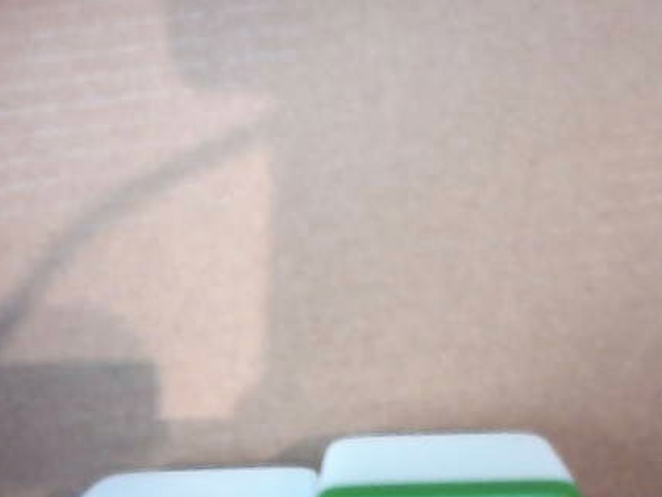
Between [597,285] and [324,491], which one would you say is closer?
[324,491]

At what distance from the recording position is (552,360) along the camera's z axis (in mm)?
103

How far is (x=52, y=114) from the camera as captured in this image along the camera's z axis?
11.1cm

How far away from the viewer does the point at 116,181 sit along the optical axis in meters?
0.109

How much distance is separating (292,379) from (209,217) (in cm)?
2.7

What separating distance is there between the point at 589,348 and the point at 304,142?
0.053 m

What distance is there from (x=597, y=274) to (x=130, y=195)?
71mm

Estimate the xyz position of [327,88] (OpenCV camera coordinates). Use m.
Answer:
(0.000, -0.024, 0.107)

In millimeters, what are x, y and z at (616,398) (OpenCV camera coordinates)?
(43, 22, 102)

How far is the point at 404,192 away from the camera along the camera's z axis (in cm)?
10.6

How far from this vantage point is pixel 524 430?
103 millimetres

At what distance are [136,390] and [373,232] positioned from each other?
0.139 feet

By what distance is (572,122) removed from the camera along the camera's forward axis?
10.4cm

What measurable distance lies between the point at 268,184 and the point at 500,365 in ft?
0.145

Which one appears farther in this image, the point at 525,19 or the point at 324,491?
the point at 525,19

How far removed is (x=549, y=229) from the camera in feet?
0.341

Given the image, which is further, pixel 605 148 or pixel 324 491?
pixel 605 148

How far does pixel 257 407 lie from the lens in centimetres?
10.7

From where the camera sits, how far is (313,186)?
107mm

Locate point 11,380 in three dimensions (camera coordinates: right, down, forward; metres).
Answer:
(-0.047, 0.020, 0.110)

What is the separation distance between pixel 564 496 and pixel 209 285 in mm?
59
